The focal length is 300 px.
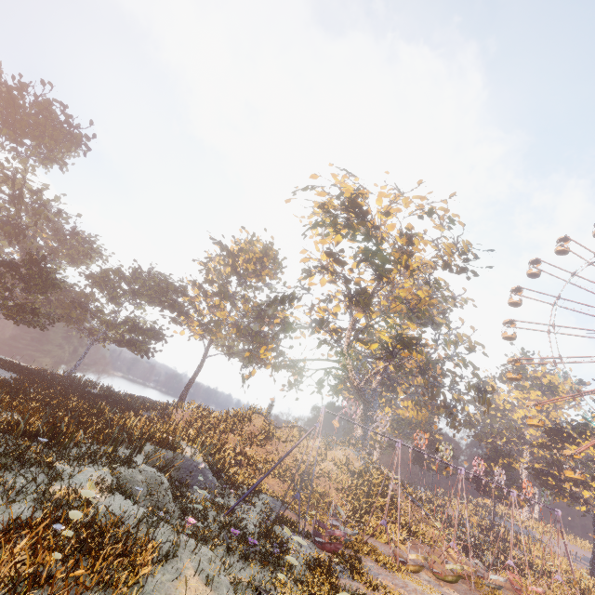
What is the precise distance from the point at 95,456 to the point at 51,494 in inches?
183

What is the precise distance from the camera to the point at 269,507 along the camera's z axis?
17.4 metres

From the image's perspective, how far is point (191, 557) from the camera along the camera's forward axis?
7.00 metres

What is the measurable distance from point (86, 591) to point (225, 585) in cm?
285

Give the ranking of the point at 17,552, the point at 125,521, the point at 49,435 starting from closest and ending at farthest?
the point at 17,552 < the point at 125,521 < the point at 49,435

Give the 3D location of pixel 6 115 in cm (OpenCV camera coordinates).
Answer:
(-3003, -1879, 3075)

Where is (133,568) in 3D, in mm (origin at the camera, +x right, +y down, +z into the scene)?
(-2919, 4822, 5293)

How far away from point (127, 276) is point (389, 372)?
38759 mm

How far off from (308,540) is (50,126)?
4459 centimetres

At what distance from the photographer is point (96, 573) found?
484 cm

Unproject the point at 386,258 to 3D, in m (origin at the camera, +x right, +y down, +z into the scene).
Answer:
(7.82, -3.40, 26.22)

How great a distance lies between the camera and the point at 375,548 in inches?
675

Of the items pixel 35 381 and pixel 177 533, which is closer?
pixel 177 533

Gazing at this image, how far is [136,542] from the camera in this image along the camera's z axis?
21.1 ft

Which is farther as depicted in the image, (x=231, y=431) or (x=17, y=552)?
(x=231, y=431)

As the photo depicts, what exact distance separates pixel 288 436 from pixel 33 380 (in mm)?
21784

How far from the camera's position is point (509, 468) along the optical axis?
152ft

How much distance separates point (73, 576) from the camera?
4.83 metres

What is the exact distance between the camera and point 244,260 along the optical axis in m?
52.0

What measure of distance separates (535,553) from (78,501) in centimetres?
2373

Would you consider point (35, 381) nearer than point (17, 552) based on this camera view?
No

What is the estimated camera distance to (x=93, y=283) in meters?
41.1

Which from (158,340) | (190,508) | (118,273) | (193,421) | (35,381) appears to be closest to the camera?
(190,508)
